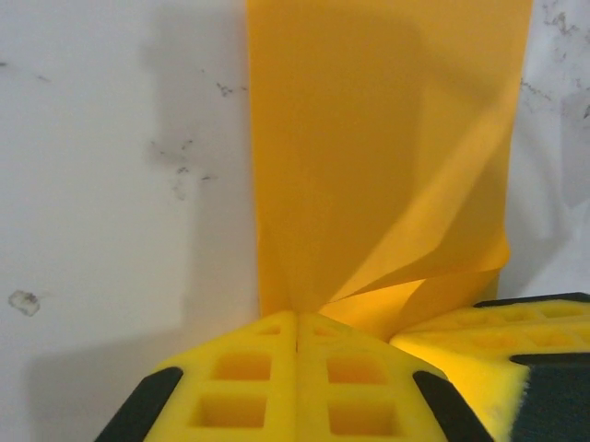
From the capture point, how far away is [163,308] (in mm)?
78

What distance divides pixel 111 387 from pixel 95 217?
0.121ft

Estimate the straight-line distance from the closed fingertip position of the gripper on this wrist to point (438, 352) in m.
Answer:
0.038

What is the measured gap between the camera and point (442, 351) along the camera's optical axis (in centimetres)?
9.5

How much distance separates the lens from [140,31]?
0.220ft

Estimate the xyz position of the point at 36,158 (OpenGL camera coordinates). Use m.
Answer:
(-0.045, 0.011, -0.063)

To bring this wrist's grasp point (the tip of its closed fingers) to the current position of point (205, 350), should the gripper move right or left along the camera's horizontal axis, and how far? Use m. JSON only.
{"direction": "left", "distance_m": 0.018}

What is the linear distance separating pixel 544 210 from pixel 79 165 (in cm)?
16.2

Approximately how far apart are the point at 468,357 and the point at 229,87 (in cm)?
8.5

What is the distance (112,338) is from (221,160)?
0.144ft

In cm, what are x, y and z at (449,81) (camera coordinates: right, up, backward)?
(4.6, 4.0, -10.5)

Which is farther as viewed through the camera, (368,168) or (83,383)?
(368,168)

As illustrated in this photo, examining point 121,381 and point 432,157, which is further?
point 432,157

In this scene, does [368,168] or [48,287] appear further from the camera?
[368,168]

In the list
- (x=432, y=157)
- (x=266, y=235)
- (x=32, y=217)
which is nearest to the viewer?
(x=32, y=217)

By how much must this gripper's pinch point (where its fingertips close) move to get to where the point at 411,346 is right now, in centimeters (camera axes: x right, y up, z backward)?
(3.3, -0.7, -0.8)

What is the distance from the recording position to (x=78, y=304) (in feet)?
0.230

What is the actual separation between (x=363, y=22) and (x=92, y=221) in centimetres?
7.6

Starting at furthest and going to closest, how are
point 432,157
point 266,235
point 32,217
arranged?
point 432,157 → point 266,235 → point 32,217

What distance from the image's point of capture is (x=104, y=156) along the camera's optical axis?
6.8 cm

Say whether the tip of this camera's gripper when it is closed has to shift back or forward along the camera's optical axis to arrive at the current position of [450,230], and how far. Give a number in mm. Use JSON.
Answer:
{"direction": "forward", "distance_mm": 22}

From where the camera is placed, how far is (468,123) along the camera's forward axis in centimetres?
11.3

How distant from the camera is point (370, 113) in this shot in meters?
0.094

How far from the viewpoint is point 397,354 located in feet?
0.227

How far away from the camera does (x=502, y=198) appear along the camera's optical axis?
0.129 m

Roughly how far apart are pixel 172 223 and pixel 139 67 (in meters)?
0.031

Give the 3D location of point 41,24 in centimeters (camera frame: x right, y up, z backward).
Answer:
(-4.2, 3.3, -6.0)
